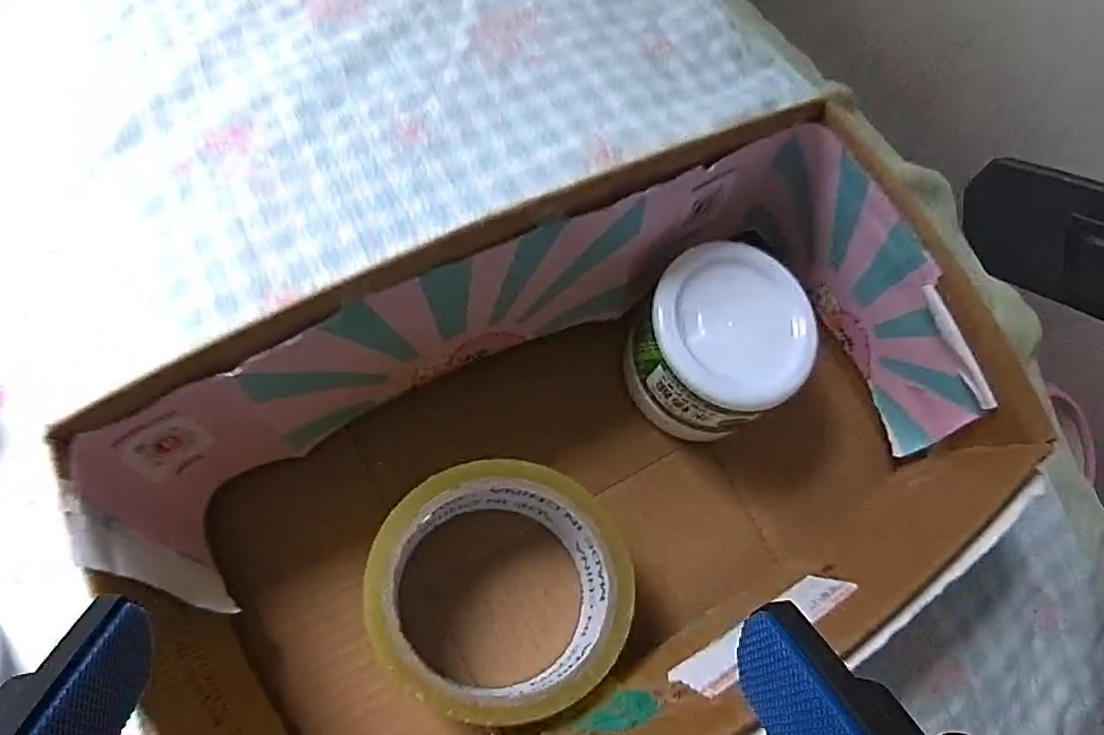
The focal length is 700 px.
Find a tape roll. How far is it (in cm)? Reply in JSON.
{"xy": [514, 486], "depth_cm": 26.4}
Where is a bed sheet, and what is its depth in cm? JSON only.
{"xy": [262, 62], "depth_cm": 37.4}
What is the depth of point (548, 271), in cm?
27.0
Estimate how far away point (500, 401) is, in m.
0.311
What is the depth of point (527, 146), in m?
0.356
